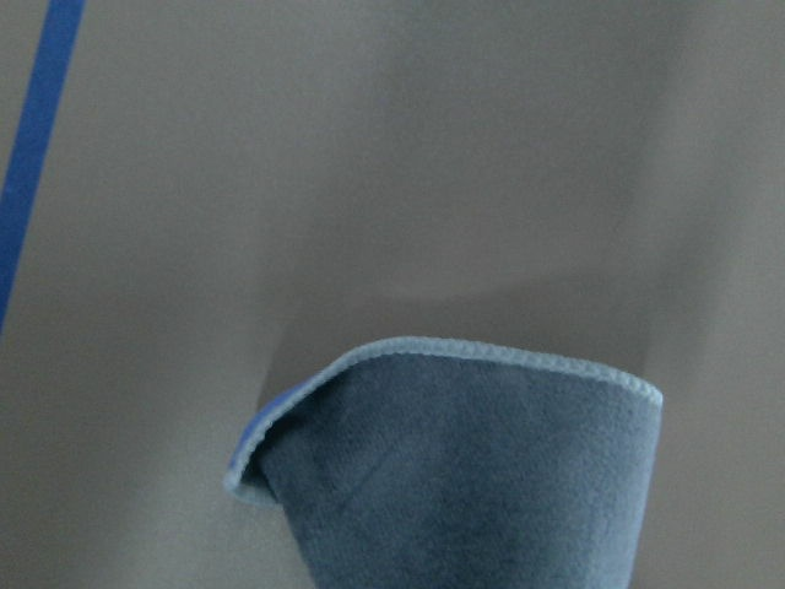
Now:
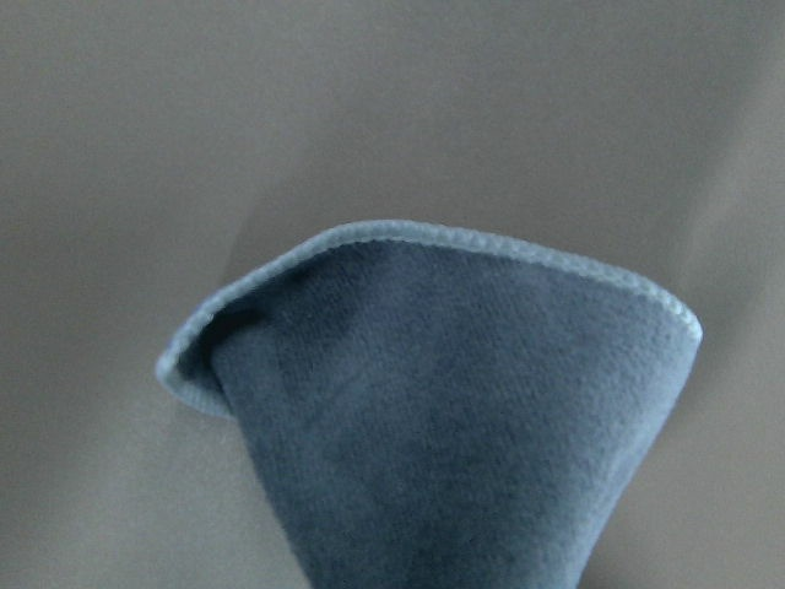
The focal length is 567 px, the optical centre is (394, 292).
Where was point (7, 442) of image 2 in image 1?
[95, 542]
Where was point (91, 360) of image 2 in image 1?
[159, 465]
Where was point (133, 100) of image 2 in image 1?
[179, 255]
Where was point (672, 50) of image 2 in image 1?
[605, 162]
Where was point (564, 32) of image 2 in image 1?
[515, 160]
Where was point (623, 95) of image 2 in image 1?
[570, 202]
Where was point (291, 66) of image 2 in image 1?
[301, 214]
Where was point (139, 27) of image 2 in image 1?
[180, 200]
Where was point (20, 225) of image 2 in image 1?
[96, 363]
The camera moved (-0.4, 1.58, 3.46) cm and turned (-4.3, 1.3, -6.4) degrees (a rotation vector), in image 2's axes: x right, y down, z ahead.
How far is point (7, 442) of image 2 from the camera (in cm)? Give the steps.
Match in image 1: (95, 542)
Lens distortion: small
With the camera's turn undone = (95, 542) rotated by (4.3, -1.3, 6.4) degrees = (63, 461)
Parallax in x = 63 − 7 = 56 px
Pixels from centre = 63 − 394 = -331 px
Depth = (focal length × move right − pixels from centre × move ahead) ÷ parallax = (567 × (-0.4) − (-331) × 3.46) ÷ 56 = (-226.8 − (-1145.26)) ÷ 56 = 918.46 ÷ 56 = 16.4 cm
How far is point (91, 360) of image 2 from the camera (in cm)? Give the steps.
Match in image 1: (159, 465)
Lens distortion: small
With the camera's turn undone = (159, 465) rotated by (4.3, -1.3, 6.4) degrees = (133, 393)
Parallax in x = 133 − 91 = 42 px
Pixels from centre = 133 − 394 = -261 px
Depth = (focal length × move right − pixels from centre × move ahead) ÷ parallax = (567 × (-0.4) − (-261) × 3.46) ÷ 42 = (-226.8 − (-903.06)) ÷ 42 = 676.26 ÷ 42 = 16.1 cm
